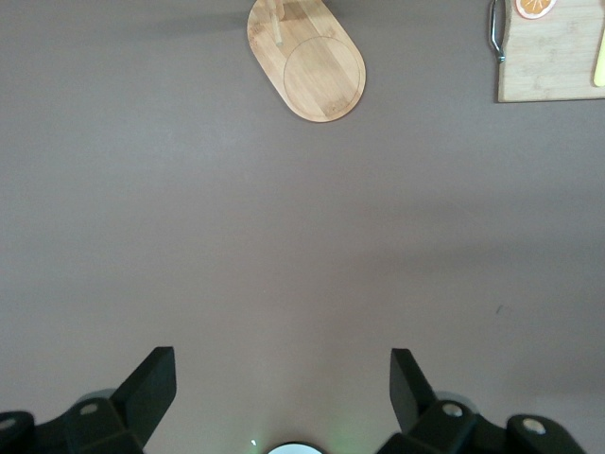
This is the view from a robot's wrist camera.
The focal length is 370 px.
What's the distance from my viewpoint to the spot at pixel (460, 89)? 0.581 m
Under 0.5 m from the camera, the spot at pixel (353, 356)? (yes/no) no
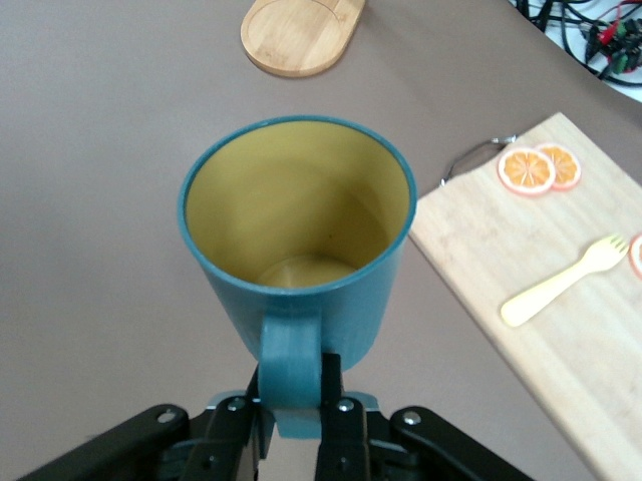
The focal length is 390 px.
What's the distance from my viewpoint to the spot at pixel (57, 39)? 0.499 m
Under 0.3 m from the camera, the spot at pixel (577, 17)? (yes/no) no
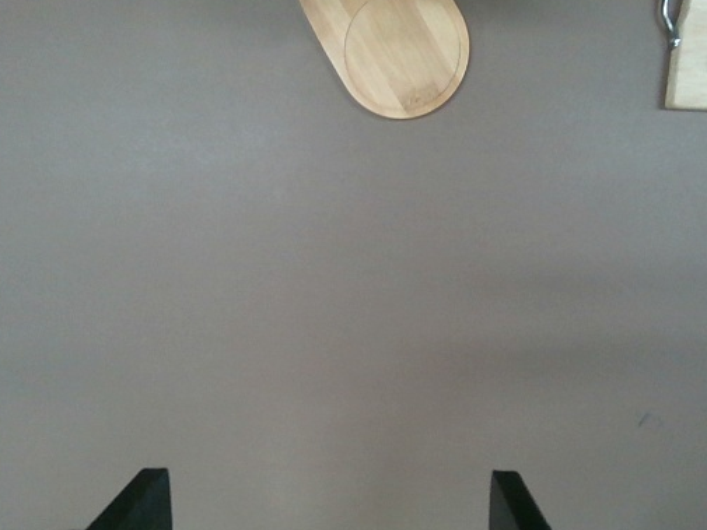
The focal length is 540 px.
What's the distance from my viewpoint to the spot at pixel (220, 471)? 0.646 m
Under 0.26 m from the camera, the spot at pixel (657, 467)? (yes/no) no
